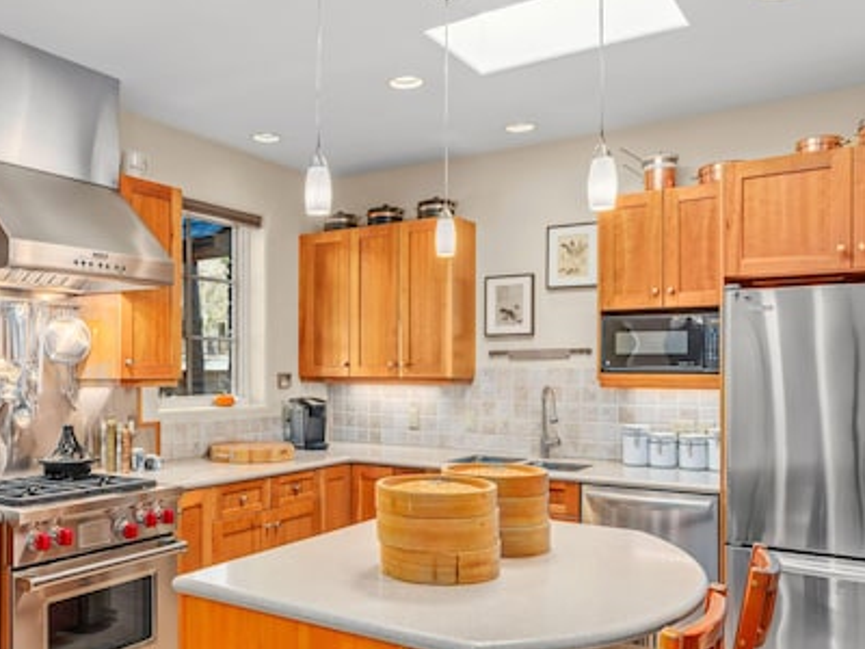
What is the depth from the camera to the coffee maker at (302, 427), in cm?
491.0
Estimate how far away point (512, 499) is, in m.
1.99
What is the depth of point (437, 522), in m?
1.73
